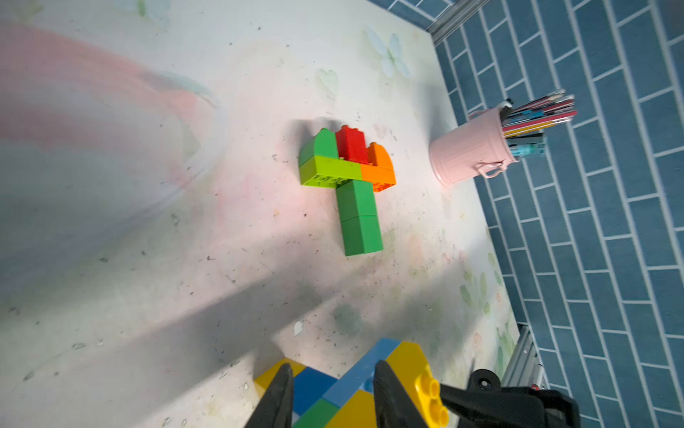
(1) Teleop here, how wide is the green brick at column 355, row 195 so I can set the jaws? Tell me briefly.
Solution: roughly 4.4 centimeters
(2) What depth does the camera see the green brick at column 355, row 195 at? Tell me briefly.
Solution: The camera is 26.7 centimeters from the green brick at column 355, row 195.
